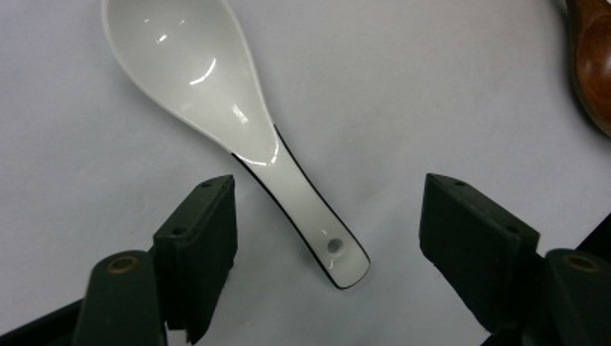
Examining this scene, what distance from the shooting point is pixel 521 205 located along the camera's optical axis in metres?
0.142

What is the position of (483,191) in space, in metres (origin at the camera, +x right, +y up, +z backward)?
(0.077, -0.008, -0.140)

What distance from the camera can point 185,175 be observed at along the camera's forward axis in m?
0.123

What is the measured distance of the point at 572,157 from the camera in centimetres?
14.7

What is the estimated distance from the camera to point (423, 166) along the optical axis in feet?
0.448

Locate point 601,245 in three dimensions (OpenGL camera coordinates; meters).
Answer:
(0.134, -0.033, -0.147)

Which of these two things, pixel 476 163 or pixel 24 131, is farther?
pixel 476 163

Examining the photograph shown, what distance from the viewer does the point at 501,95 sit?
0.143 metres

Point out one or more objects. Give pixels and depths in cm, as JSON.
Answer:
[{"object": "white ceramic soup spoon", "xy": [234, 118], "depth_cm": 11.7}]

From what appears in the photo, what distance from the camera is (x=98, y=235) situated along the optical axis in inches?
4.64

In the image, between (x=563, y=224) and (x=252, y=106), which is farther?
(x=563, y=224)

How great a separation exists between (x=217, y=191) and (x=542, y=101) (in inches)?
5.81

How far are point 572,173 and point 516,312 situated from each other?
0.112m

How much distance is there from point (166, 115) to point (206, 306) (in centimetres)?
8.0

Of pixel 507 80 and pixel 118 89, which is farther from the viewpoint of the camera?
pixel 507 80

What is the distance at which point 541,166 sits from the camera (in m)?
0.144

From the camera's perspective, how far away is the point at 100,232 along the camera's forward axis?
0.118m
